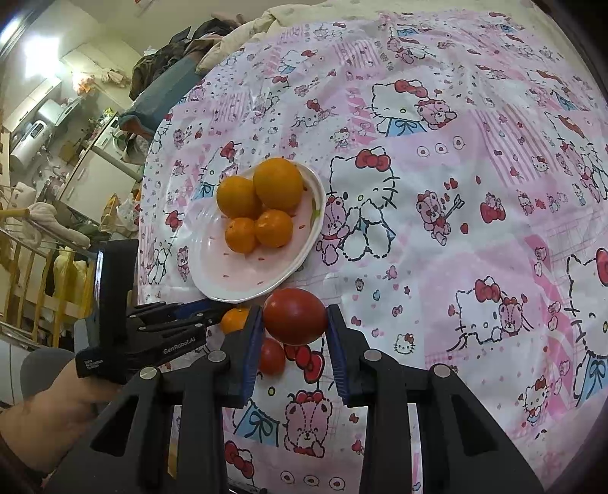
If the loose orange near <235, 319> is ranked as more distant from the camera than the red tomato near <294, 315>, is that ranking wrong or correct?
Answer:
correct
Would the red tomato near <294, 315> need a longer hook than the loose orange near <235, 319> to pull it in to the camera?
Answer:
no
